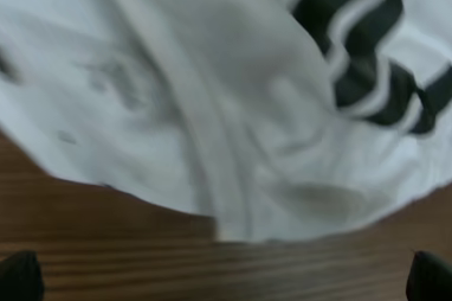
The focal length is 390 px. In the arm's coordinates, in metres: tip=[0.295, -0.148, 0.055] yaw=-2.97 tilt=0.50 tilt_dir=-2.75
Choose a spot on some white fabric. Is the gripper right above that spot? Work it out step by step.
White fabric: pixel (168, 104)
Spot straight below the gripper: (142, 164)
Offset right in the picture ≈ 0.011 m
Offset up in the picture ≈ 0.023 m
Picture right, in the arm's axes = (cos(yaw), sin(yaw)) = (cos(-2.97), sin(-2.97)) = (-0.985, -0.171)
Picture up, in the arm's axes = (-sin(yaw), cos(yaw)) = (0.171, -0.985)
Move = offset right * picture right + offset up * picture up = 0.011 * (-0.985, -0.171) + 0.023 * (0.171, -0.985) = (-0.007, -0.025) m
New position = tip + move = (0.295, -0.148) + (-0.007, -0.025) = (0.288, -0.173) m
Length of the move = sqrt((-0.007)^2 + (-0.025)^2) = 0.026 m
Lined up (within 0.02 m)? 0.026 >= 0.02, so no
